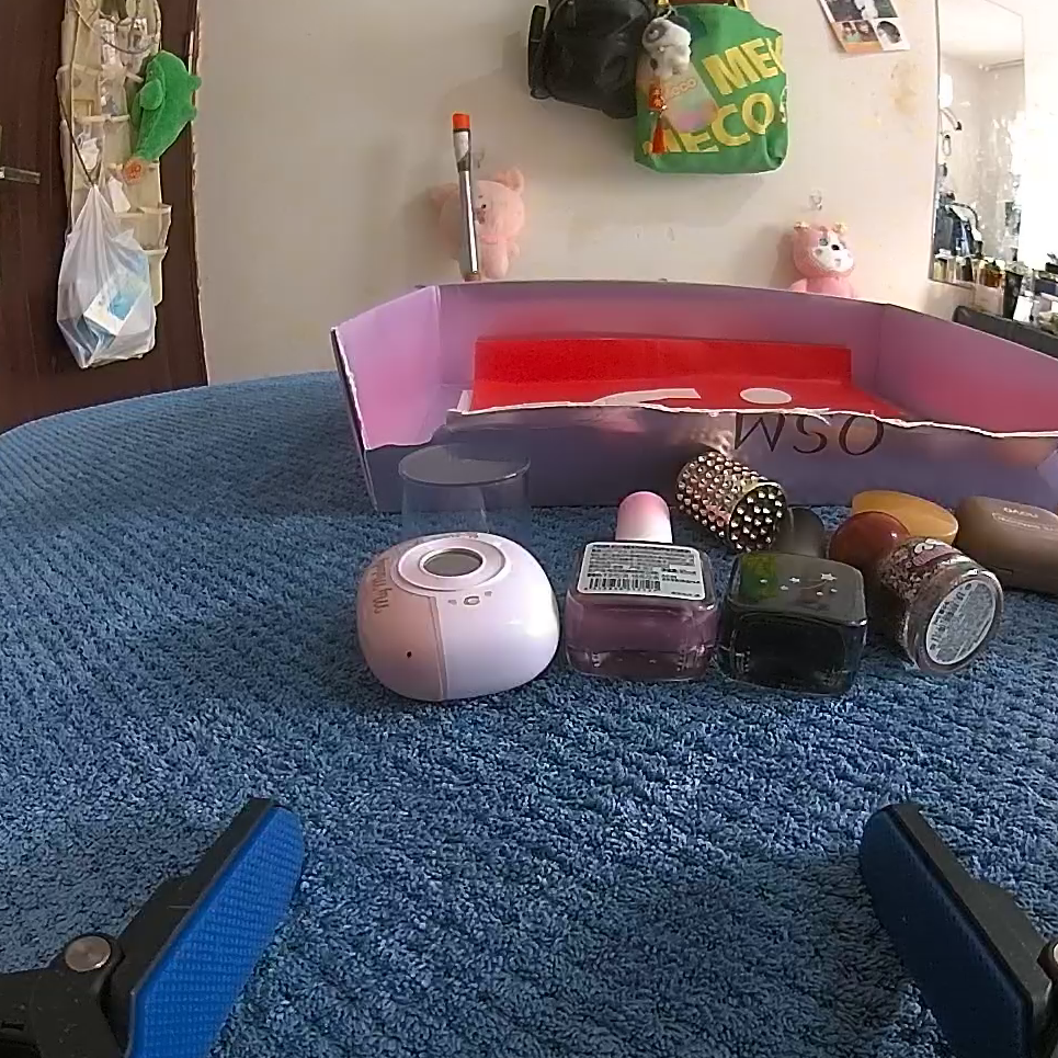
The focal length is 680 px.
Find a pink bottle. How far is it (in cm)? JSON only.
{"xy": [640, 603], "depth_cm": 14.7}
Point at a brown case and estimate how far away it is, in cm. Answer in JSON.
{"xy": [1024, 544], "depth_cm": 18.6}
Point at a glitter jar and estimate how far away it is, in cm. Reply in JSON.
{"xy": [933, 598], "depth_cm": 14.6}
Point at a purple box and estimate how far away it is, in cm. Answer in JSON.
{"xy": [994, 405], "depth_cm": 30.1}
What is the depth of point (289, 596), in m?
0.182
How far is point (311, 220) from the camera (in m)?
1.195
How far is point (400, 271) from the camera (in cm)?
127.8
